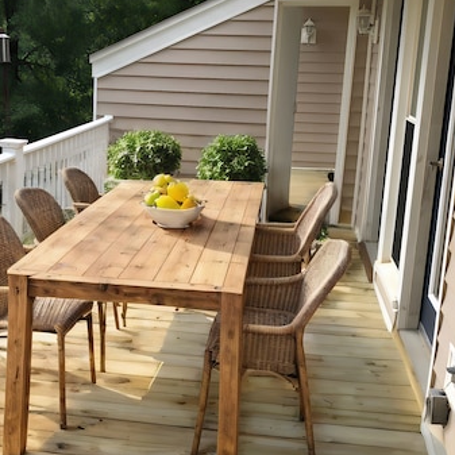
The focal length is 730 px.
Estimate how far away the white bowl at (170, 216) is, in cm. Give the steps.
Endpoints: (145, 209), (203, 206)
True span ≈ 27.4 cm
Apparent span = √((203 - 145)² + (209 - 206)²) = 58 px
Distance from the camera = focal length · true span / apparent span = 730 · 27.4 / 58 = 344.9 cm
